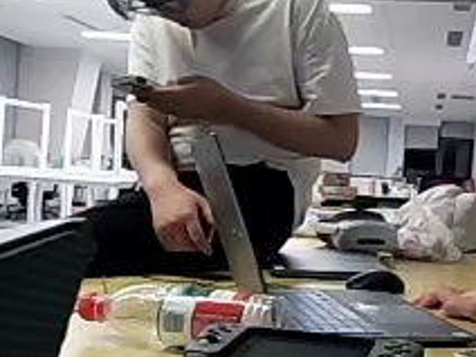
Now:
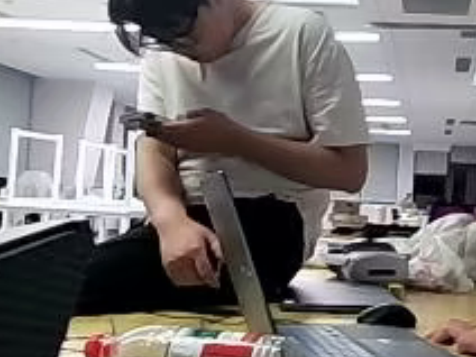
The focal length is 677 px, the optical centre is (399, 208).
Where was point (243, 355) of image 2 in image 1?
[235, 313]
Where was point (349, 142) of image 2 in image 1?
[340, 110]
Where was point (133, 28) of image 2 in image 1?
out of view
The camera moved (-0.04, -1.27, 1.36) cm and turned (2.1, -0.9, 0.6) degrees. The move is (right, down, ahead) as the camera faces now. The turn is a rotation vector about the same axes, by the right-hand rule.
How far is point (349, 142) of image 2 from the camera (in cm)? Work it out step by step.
In image 1: (340, 110)
Lens distortion: small
Corrected for the turn = (340, 110) rotated by (-2.1, 0.9, -0.6) degrees = (350, 136)
Shift in y = 136 - 142 = -6 px, too small to triangulate
Depth ≈ 137.6 cm
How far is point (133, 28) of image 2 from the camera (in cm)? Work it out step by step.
In image 1: out of view, so can't triangulate
Depth ≈ 121.9 cm
